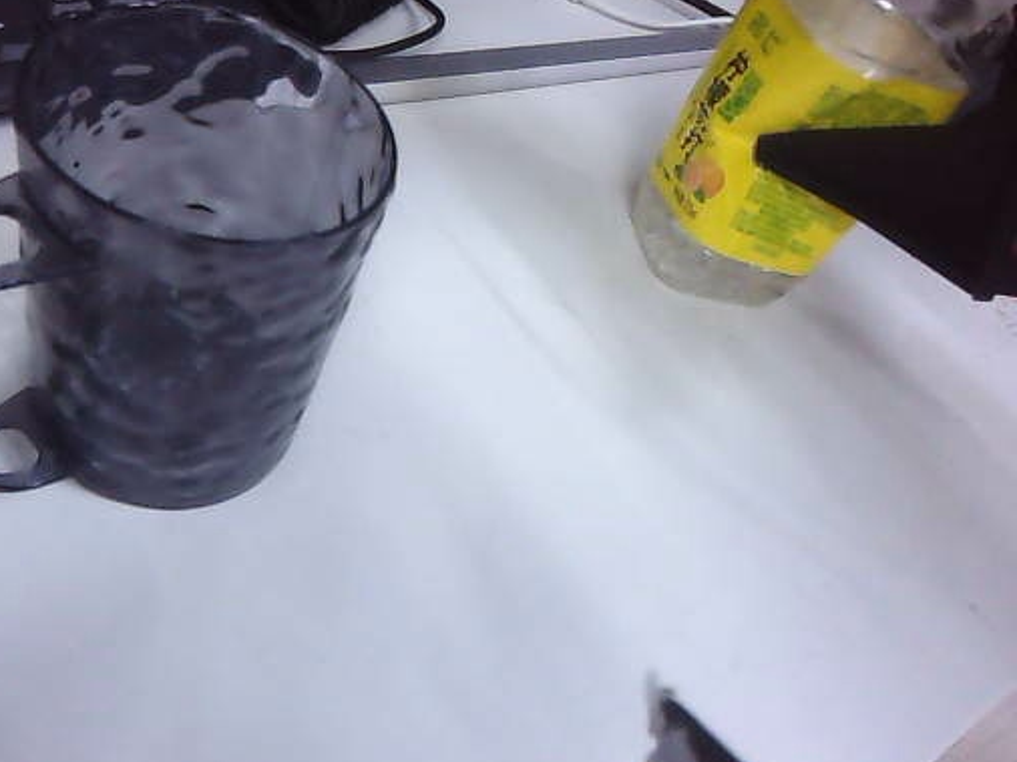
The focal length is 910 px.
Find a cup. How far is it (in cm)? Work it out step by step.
Position in the image: (197, 194)
Opposite edges: (25, 487), (221, 11)
Size in pixels = sqrt((221 - 25)**2 + (487 - 11)**2) = 515 px
Real size ~ 12.1 cm
Distance = focal length * real size / size in pixels = 910 * 12.1 / 515 = 21.4 cm
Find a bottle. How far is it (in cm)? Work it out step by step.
Position in the image: (845, 37)
Opposite edges: (734, 23), (901, 124)
Size in pixels = sqrt((901 - 734)**2 + (124 - 23)**2) = 195 px
Real size ~ 6.0 cm
Distance = focal length * real size / size in pixels = 910 * 6.0 / 195 = 28.0 cm
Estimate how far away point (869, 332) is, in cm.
36.5
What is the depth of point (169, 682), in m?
0.205
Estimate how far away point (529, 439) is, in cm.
28.1
